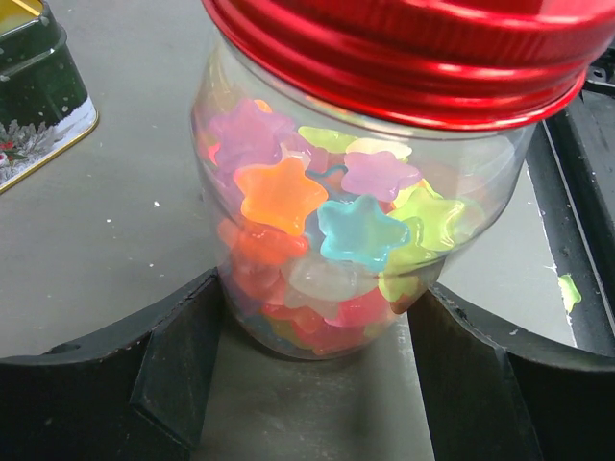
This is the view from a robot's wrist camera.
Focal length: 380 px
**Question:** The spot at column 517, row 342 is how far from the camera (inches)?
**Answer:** 3.0 in

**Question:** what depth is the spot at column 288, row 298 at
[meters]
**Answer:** 0.100 m

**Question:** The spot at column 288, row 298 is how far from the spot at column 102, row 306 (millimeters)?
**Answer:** 86 mm

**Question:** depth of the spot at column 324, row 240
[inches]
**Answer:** 3.3 in

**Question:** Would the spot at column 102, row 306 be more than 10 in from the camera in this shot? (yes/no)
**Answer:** No

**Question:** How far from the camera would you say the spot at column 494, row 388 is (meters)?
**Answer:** 0.074 m

